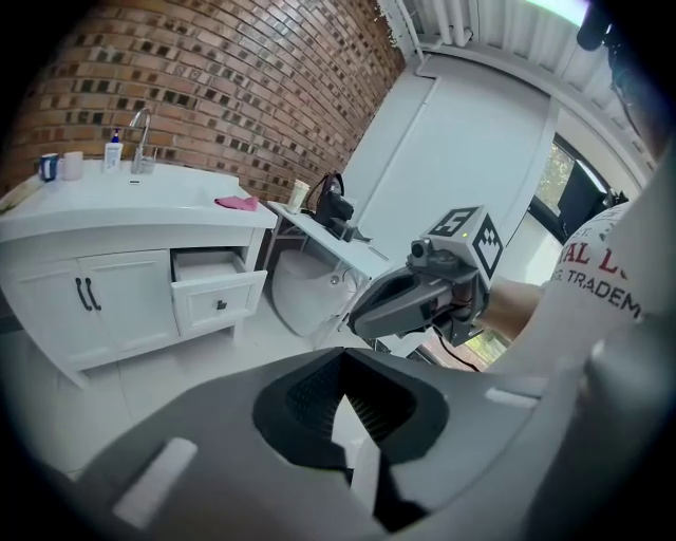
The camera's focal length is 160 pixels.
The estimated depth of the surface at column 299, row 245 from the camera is 150.7 cm.
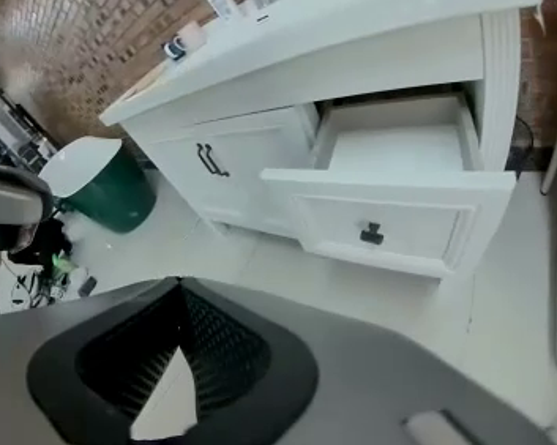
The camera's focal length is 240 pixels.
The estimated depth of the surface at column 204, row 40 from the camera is 62.6 cm.
